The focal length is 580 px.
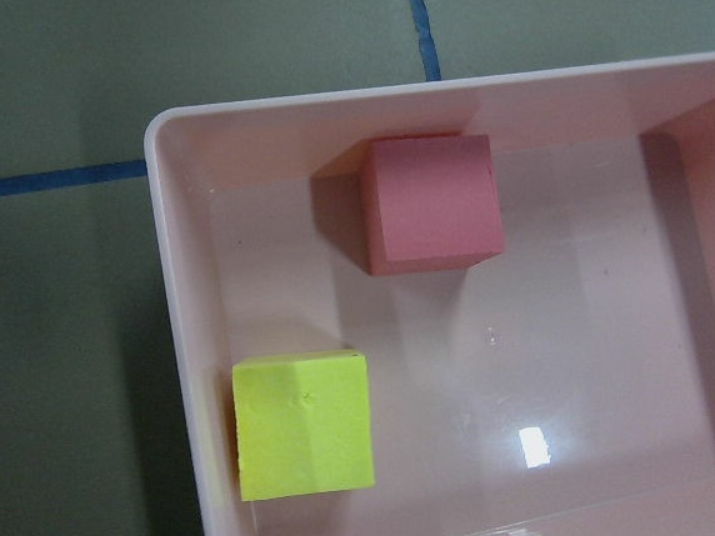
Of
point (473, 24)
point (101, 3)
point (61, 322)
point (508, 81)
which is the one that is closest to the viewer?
point (508, 81)

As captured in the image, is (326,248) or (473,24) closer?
(326,248)

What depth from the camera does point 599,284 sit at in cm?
36.1

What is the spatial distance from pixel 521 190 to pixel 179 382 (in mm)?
233

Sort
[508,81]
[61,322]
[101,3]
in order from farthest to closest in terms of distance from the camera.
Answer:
[101,3]
[61,322]
[508,81]

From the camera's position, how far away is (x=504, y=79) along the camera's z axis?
0.261 m

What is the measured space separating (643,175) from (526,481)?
206 mm

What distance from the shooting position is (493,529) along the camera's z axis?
1.105 feet

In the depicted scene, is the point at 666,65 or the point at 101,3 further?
the point at 101,3

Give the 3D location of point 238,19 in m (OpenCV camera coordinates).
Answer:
(-0.072, -0.151, 0.352)

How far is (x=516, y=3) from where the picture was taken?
37.8 centimetres

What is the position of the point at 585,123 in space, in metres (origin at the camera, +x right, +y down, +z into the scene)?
(0.133, -0.084, 0.336)

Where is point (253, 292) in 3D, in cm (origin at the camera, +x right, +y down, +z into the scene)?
(-6.0, 1.4, 33.3)

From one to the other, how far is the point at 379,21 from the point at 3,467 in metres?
0.334

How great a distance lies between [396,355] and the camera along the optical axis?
0.340 m

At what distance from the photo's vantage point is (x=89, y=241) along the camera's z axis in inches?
12.88

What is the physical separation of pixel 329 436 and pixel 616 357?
0.637ft

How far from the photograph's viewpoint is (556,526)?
331 millimetres

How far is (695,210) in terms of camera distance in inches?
14.69

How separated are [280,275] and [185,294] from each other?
95mm

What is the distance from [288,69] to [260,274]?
0.414ft

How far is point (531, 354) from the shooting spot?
0.350 meters
